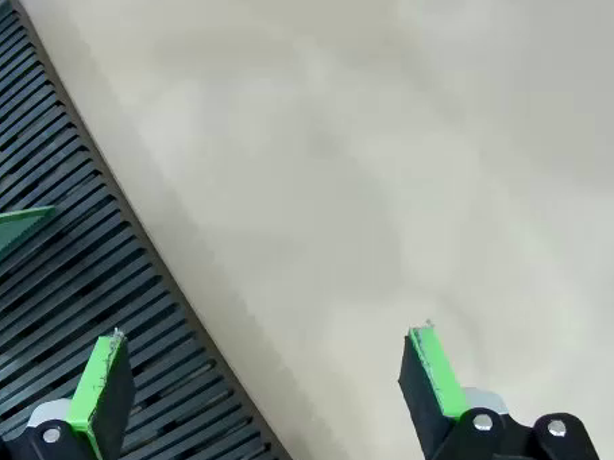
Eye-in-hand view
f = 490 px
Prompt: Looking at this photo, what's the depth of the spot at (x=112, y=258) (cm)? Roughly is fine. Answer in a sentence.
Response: The distance from the camera to the spot at (x=112, y=258) is 23 cm.

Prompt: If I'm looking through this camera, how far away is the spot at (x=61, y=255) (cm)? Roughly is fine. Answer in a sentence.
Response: Measured from the camera, the spot at (x=61, y=255) is 23 cm away.

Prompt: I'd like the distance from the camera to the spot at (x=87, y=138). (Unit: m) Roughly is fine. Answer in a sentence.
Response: The distance from the camera to the spot at (x=87, y=138) is 0.25 m.

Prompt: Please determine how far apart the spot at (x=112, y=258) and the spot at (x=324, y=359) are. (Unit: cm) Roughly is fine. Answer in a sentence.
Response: The distance from the spot at (x=112, y=258) to the spot at (x=324, y=359) is 12 cm.

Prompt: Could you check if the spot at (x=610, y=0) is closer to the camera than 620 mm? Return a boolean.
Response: True

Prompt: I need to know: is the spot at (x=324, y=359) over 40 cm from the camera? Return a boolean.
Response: False

